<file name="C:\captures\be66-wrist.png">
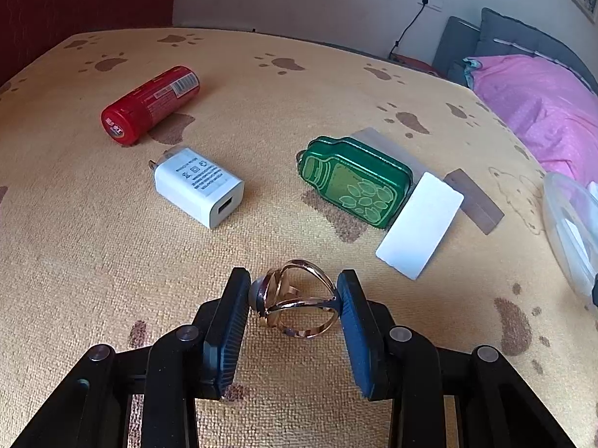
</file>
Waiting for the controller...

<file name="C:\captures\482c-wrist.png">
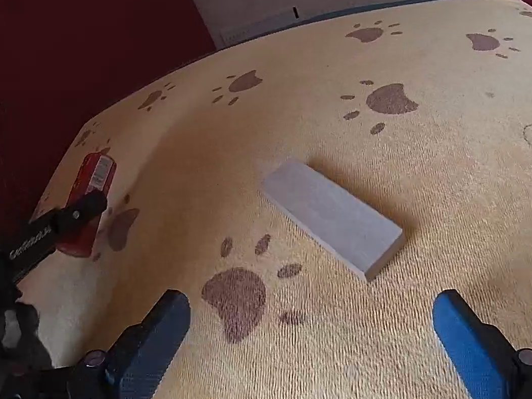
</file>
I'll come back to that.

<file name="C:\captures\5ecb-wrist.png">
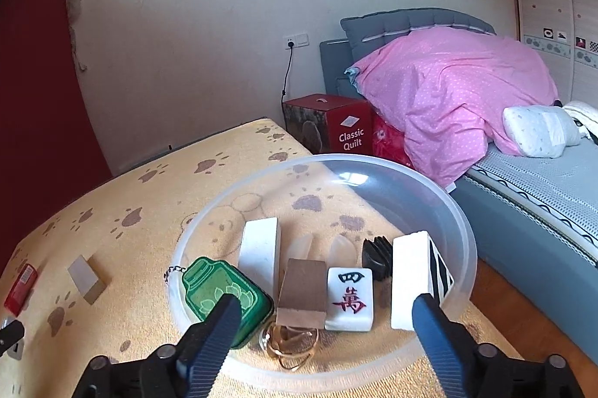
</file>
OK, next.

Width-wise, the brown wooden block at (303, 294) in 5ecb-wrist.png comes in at 0.03 meters.
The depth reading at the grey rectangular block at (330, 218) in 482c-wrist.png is 0.16 meters.
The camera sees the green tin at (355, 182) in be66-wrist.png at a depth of 0.17 meters.
